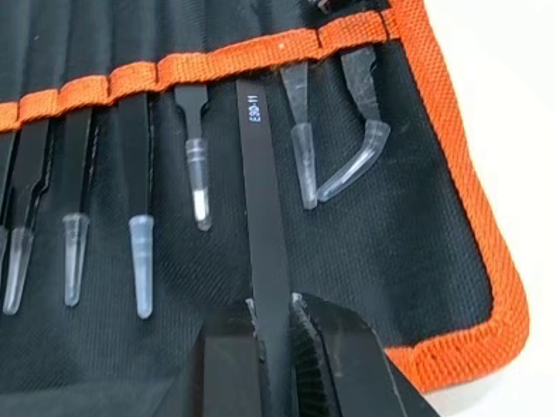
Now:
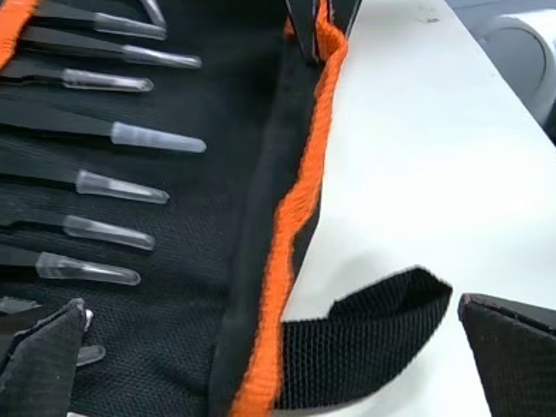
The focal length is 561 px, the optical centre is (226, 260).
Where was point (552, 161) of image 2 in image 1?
out of view
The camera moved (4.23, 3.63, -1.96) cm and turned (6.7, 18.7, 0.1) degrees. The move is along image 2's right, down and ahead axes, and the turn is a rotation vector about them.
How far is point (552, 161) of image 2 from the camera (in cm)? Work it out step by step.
In image 1: out of view, so can't triangulate
Estimated depth ~ 16.4 cm
